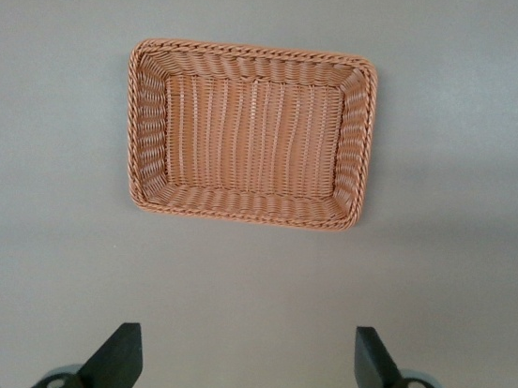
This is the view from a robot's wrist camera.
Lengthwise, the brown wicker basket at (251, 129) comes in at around 0.35 metres.
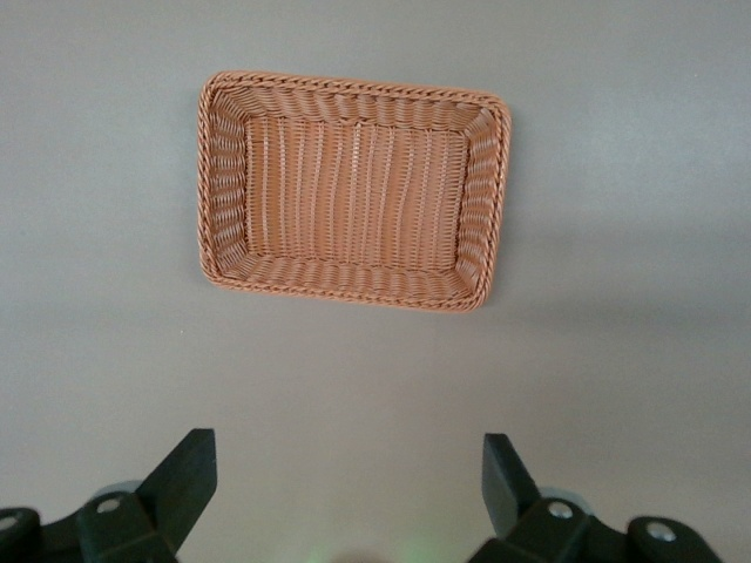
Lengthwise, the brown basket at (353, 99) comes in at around 0.35 metres.
